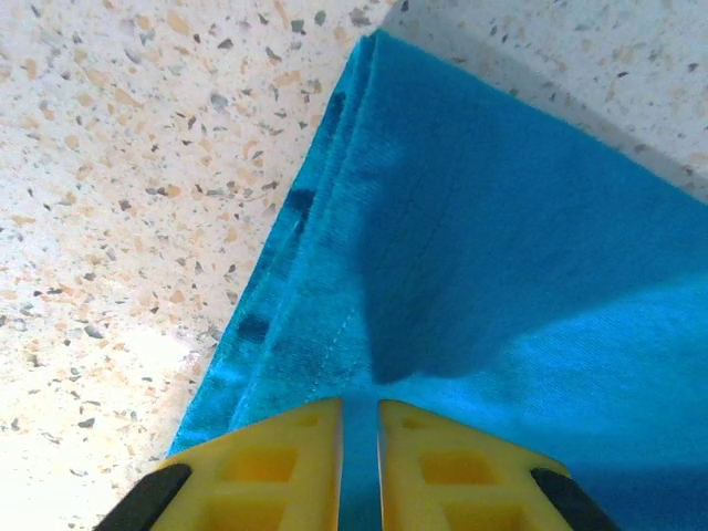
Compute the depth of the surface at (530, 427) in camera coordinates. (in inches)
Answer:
about 4.2 in
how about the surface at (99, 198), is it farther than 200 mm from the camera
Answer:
no
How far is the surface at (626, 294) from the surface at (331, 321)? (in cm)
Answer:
about 6.5 cm
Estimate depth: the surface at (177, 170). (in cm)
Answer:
about 9.1 cm
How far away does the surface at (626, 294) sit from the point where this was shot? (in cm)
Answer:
about 9.3 cm
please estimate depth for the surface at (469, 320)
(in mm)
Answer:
about 94 mm
